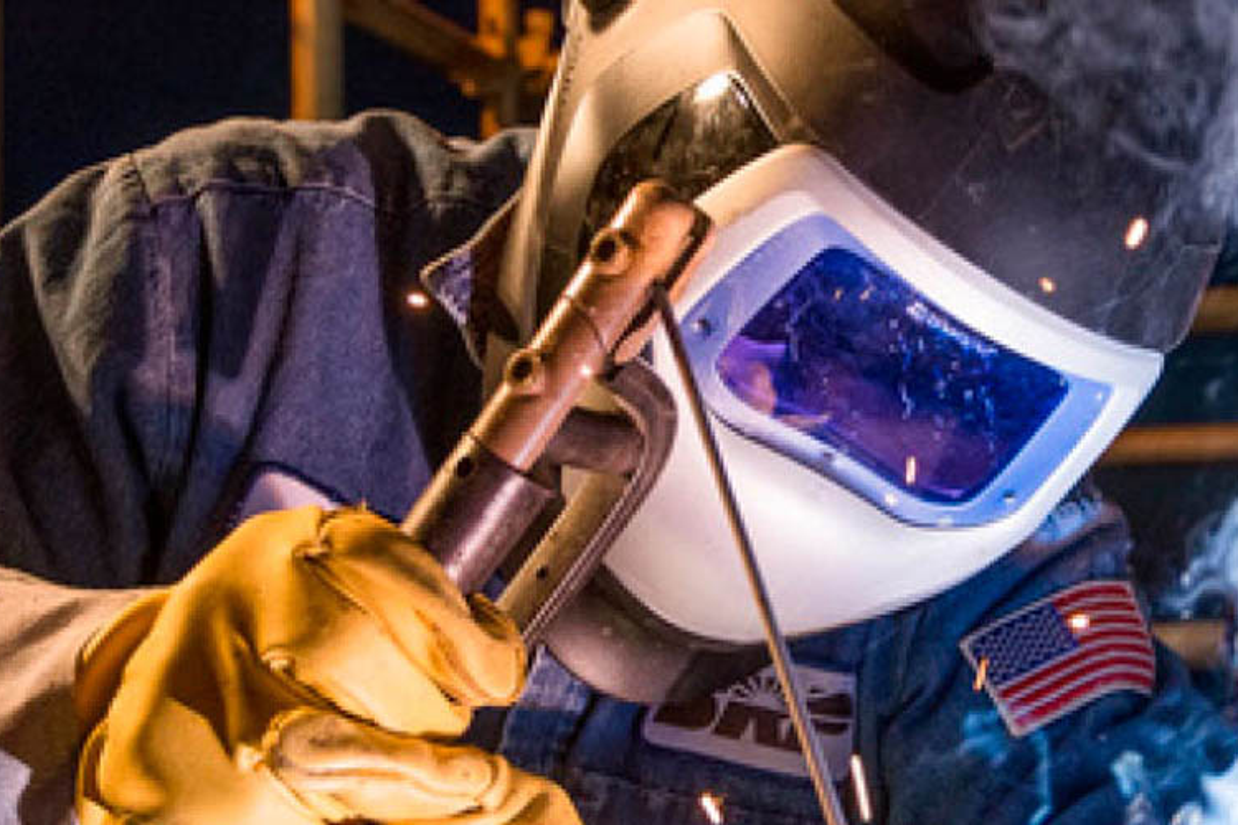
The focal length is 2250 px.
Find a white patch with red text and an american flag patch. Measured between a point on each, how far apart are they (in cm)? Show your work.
White patch with red text: at (761, 723), depth ≈ 98.0 cm
American flag patch: at (1062, 654), depth ≈ 98.9 cm
Gap across the image ≈ 13.6 cm
Depth gap = 98.9 - 98.0 = 0.9 cm
Total distance = sqrt(gap across the image^2 + depth gap^2) = sqrt(13.6^2 + 0.9^2) = 13.6 cm
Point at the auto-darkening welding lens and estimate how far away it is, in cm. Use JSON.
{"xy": [890, 378], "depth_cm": 83.5}
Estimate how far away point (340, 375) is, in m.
0.95
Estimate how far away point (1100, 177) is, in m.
0.78
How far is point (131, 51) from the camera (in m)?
1.40
